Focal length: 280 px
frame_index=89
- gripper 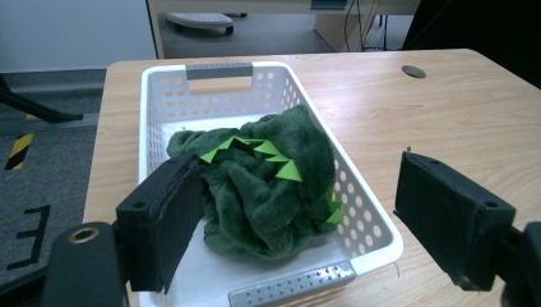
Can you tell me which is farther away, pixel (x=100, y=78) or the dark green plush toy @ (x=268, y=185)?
pixel (x=100, y=78)
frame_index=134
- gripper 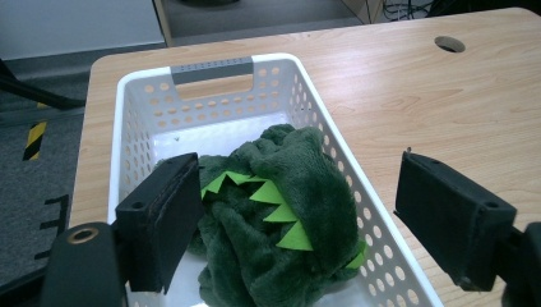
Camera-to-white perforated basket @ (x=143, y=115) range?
27.7 centimeters
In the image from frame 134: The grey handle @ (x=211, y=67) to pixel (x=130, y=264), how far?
23.0 centimeters
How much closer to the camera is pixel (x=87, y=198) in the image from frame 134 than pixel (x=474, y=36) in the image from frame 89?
81.2 centimeters
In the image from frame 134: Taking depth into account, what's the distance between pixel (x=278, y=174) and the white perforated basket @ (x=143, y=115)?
18.1 centimeters
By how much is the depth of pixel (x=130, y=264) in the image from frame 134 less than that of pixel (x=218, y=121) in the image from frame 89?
29.9 centimeters
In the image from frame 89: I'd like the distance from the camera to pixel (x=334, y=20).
176.9 centimeters
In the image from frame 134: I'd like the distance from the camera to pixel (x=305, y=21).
157.9 centimeters
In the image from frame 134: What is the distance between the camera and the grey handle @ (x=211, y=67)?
26.6 centimeters
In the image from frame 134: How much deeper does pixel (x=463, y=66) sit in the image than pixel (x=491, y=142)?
9.0 centimeters
